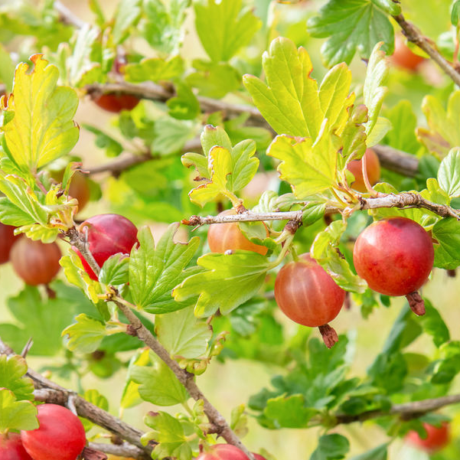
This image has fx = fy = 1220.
The depth of the green leaf at (39, 116) is 10.8 inches.
Measured in 3D, the distance from the ripe red berry at (309, 296) to the green leaf at (39, 116) is 2.9 inches.
Seen from the camera, pixel (169, 32) lies at a depth of 15.3 inches.
From the viewpoint of this photo, the branch at (444, 402) is 15.4 inches away.
The picture puts the red gooseberry at (395, 259) at a depth of 10.7 inches.
